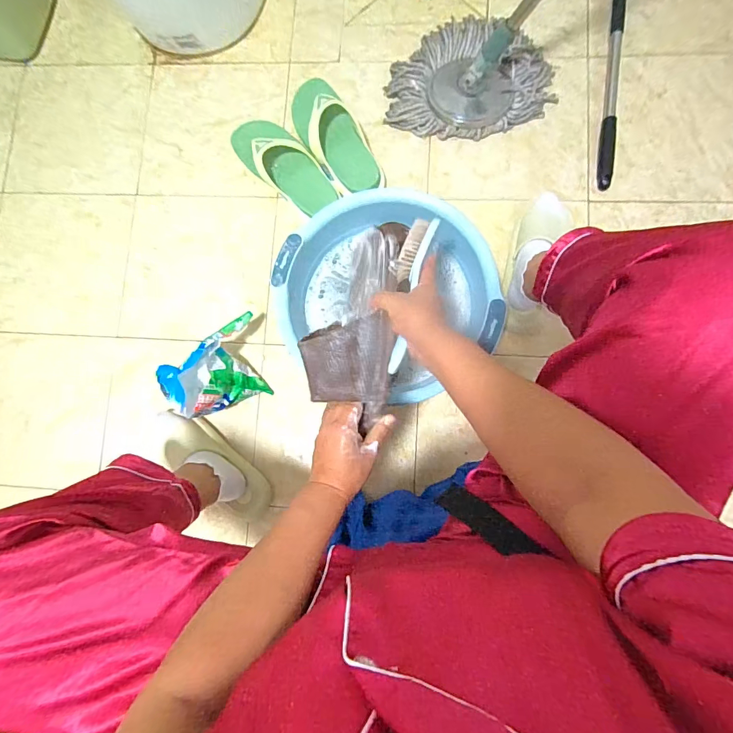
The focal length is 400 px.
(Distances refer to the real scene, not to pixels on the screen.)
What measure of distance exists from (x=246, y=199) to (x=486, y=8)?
64.6cm

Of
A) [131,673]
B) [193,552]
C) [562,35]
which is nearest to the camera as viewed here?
[131,673]

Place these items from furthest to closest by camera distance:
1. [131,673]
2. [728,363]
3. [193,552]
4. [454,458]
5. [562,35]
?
[562,35] > [454,458] > [193,552] > [131,673] > [728,363]

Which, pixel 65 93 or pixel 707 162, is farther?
pixel 65 93

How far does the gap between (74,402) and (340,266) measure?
636 millimetres

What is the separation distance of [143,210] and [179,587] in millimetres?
798

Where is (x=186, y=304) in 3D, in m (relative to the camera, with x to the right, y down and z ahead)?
(-0.385, -0.132, 0.860)

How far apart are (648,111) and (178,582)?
1077 mm

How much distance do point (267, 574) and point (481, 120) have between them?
2.842 ft

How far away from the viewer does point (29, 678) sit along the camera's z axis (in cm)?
29.2

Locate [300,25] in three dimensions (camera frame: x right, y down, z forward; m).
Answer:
(-0.144, -0.750, 0.884)

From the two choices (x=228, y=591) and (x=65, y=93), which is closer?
(x=228, y=591)

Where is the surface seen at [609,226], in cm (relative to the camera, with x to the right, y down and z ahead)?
(47.1, -27.1, 77.7)

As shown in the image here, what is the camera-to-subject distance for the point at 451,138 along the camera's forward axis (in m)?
0.823

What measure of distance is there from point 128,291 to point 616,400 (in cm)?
91.5

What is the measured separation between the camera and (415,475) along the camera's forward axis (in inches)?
29.87

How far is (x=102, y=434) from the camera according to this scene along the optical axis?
83.2cm

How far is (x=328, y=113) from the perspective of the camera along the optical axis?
30.53 inches

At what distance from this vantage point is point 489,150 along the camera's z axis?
0.811m

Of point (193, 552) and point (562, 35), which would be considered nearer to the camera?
point (193, 552)

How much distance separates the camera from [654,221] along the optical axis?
0.783 metres

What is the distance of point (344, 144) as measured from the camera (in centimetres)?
78.6

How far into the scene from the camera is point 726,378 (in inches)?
11.23
